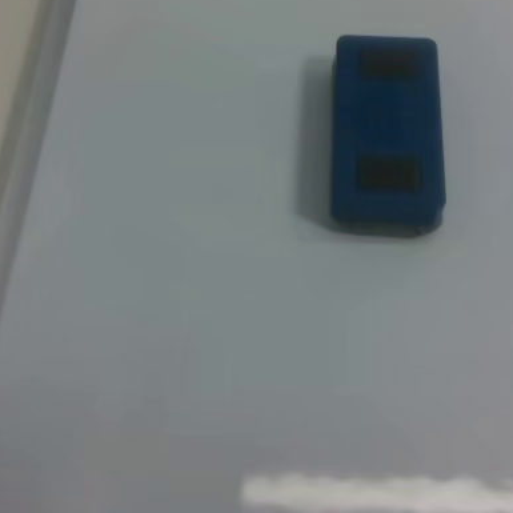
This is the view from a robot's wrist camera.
Question: What width must the gripper clear to close on the eraser @ x=387, y=135?
Answer: 0.057 m

Question: Distance of the eraser @ x=387, y=135 from the lens?
Answer: 0.419 m

